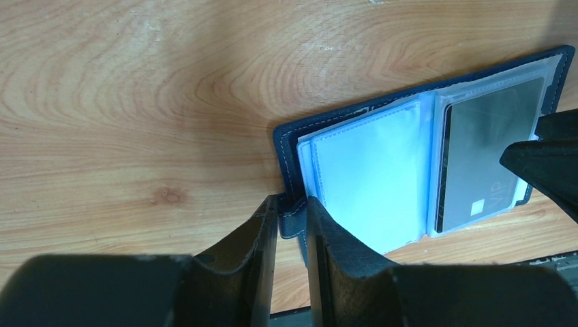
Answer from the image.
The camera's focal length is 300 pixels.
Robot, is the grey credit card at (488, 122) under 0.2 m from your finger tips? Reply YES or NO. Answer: YES
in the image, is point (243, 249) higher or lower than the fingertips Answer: lower
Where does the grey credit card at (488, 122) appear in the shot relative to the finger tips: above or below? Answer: above
